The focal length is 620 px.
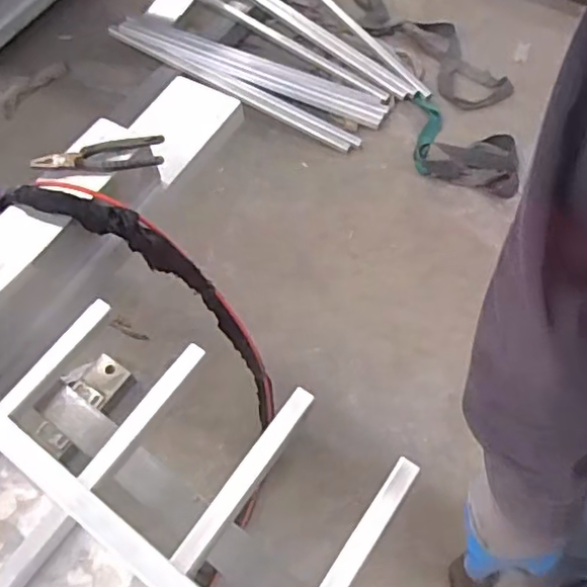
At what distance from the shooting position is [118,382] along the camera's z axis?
1.412 meters

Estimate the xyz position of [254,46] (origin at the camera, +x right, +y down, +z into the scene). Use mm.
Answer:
(-121, -767, 1932)

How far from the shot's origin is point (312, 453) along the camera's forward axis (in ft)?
4.346

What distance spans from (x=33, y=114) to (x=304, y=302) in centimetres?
111.4

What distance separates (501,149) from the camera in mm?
1654

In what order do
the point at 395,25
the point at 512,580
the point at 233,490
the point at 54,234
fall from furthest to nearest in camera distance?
the point at 395,25, the point at 54,234, the point at 233,490, the point at 512,580

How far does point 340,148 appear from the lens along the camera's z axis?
5.679 feet

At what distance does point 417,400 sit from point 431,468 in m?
0.145

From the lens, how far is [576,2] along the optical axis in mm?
1934

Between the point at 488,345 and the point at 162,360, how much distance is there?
1.116 metres

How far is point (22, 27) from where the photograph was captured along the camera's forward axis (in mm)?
2216

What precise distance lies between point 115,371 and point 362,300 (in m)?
0.606

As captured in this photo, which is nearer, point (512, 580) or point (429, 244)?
point (512, 580)

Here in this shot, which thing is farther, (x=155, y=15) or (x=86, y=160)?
(x=155, y=15)

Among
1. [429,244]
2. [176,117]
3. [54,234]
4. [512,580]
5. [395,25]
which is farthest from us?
[395,25]

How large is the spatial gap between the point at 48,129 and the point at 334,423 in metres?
1.341

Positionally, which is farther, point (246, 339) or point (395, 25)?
point (395, 25)

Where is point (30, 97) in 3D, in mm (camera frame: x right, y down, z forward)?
(-821, -612, 1948)

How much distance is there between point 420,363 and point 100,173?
2.685 ft

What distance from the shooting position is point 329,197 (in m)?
1.670

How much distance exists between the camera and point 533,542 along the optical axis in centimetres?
53.0

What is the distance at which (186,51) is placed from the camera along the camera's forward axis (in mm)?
1814

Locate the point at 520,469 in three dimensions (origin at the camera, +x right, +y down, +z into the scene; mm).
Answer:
(184, 142, 504)
